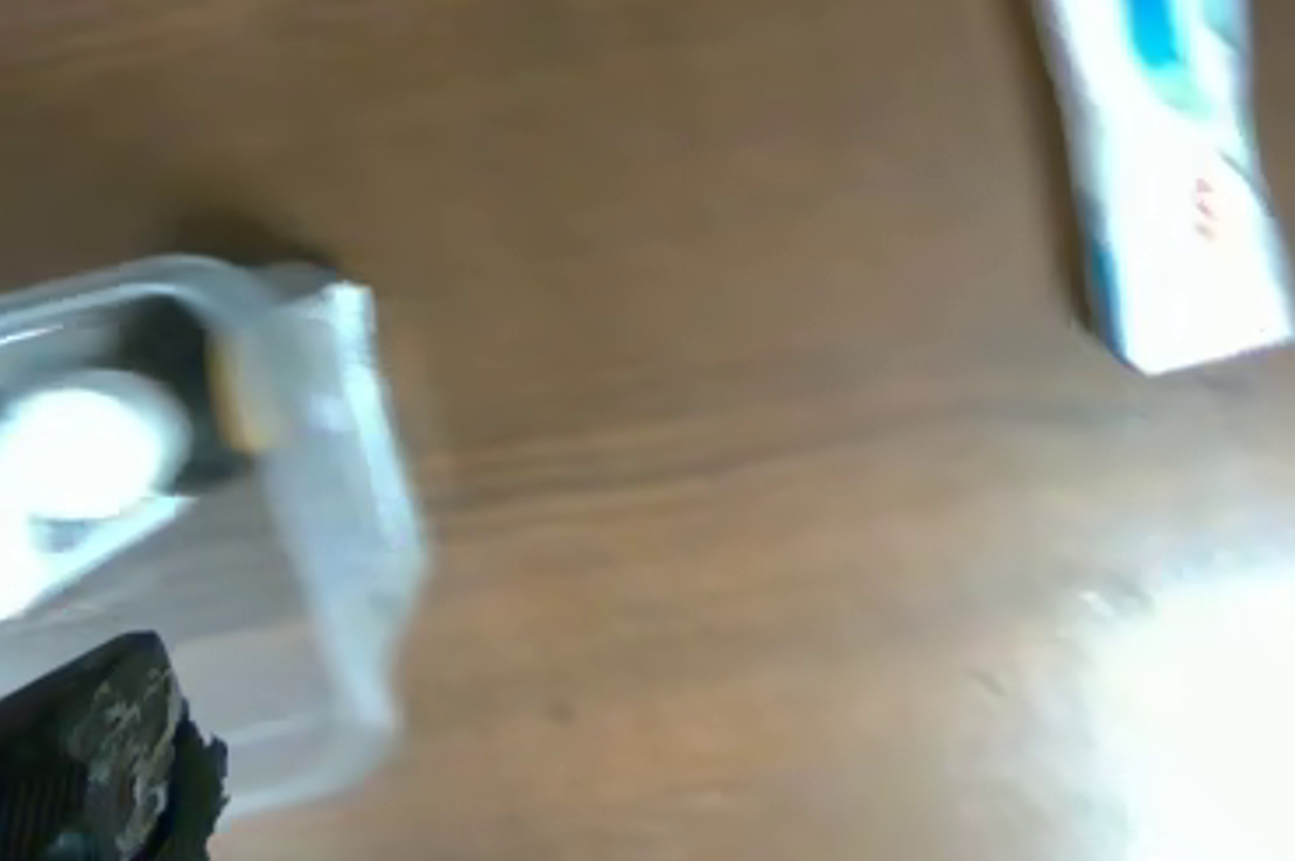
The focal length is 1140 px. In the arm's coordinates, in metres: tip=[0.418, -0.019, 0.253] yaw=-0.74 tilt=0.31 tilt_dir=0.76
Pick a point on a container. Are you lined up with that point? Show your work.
Container: at (334, 481)
Where the gripper would land: (710, 297)
Gap right in the picture ≈ -0.102 m
Gap up in the picture ≈ -0.044 m
Picture right, in the arm's axes = (cos(yaw), sin(yaw)) = (cos(-0.74), sin(-0.74)) = (0.738, -0.674)
Picture up, in the arm's axes = (-sin(yaw), cos(yaw)) = (0.674, 0.738)
Move = gap right × picture right + gap up × picture up = -0.102 × (0.738, -0.674) + (-0.044) × (0.674, 0.738) = (-0.105, 0.036) m
Target = tip + move = (0.418, -0.019) + (-0.105, 0.036) = (0.313, 0.017) m
Length of the move = √((-0.105)² + 0.036²) = 0.111 m
Lined up (within 0.02 m)? 0.111 ≥ 0.02, so no
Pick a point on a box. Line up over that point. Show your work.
Box: at (1167, 145)
Where the gripper would land: (710, 297)
Gap right in the picture ≈ 0.127 m
Gap up in the picture ≈ 0.047 m
Picture right, in the arm's axes = (cos(yaw), sin(yaw)) = (cos(-0.74), sin(-0.74)) = (0.738, -0.674)
Picture up, in the arm's axes = (-sin(yaw), cos(yaw)) = (0.674, 0.738)
Move = gap right × picture right + gap up × picture up = 0.127 × (0.738, -0.674) + 0.047 × (0.674, 0.738) = (0.125, -0.051) m
Target = tip + move = (0.418, -0.019) + (0.125, -0.051) = (0.543, -0.070) m
Length of the move = √(0.125² + (-0.051)²) = 0.135 m
Lined up to begin with (within 0.02 m)? 0.135 ≥ 0.02, so no
